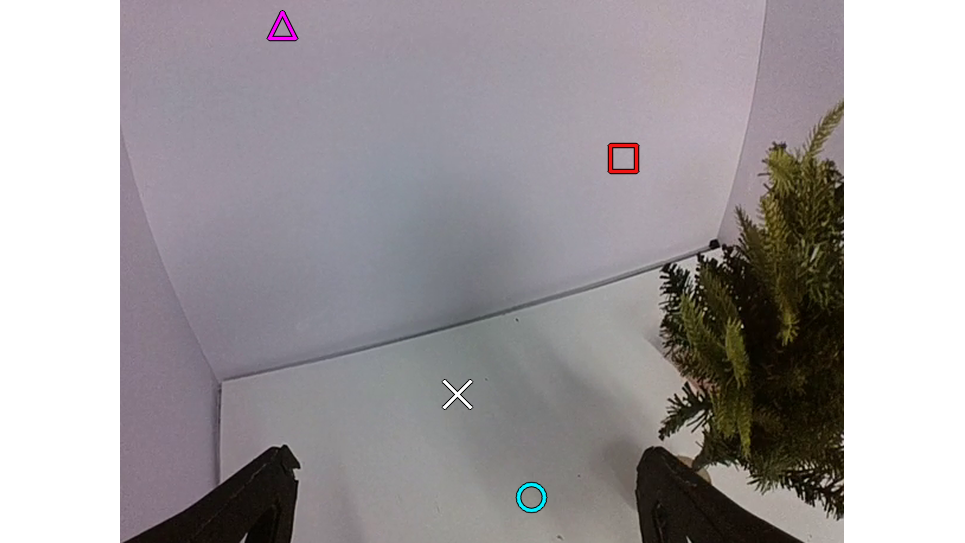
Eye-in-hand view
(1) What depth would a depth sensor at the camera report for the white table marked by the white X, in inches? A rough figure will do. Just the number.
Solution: 21
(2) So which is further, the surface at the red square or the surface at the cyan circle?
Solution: surface at the red square
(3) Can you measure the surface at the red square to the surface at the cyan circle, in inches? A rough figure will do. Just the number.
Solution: 22
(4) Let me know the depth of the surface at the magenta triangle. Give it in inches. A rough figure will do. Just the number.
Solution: 14
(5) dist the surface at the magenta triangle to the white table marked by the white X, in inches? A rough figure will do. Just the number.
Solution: 20
